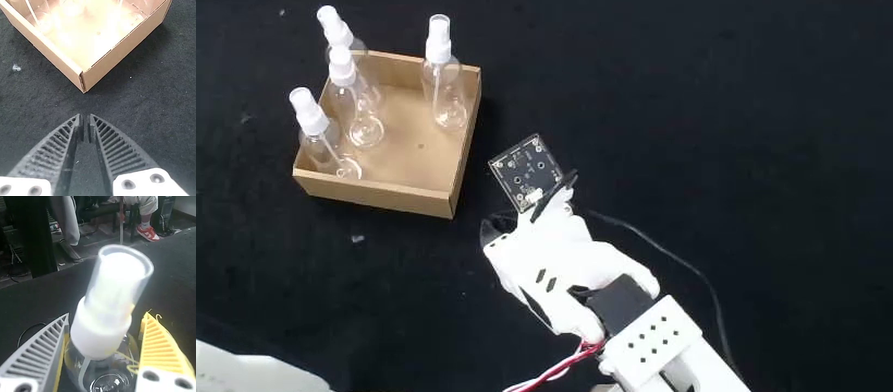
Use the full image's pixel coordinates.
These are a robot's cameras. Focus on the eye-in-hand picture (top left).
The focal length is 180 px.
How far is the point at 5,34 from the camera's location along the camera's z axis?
263 millimetres

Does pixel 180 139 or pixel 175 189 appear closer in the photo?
pixel 175 189

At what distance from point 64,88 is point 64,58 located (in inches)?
2.16

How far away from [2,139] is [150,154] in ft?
0.541

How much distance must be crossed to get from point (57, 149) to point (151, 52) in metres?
0.192

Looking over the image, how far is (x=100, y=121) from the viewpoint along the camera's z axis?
0.412ft

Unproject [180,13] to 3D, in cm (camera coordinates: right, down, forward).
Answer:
(11.8, -12.1, 26.3)

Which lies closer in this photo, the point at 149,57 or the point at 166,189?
the point at 166,189

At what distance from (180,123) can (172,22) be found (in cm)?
14.4

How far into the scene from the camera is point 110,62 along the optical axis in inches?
8.35

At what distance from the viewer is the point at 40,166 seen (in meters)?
0.087

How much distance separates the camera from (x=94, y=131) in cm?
11.9

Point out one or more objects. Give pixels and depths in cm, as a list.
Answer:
- box (82, 77): 18.7 cm

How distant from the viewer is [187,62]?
0.236 m

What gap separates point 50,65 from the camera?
0.793ft

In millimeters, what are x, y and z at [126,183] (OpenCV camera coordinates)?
(12, 36, 78)

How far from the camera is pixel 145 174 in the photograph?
0.265 feet

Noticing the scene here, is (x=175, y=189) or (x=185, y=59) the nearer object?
(x=175, y=189)
